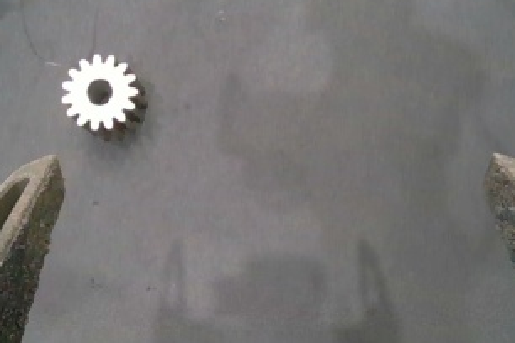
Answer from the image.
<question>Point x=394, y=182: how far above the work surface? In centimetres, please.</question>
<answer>About 0.0 centimeters</answer>
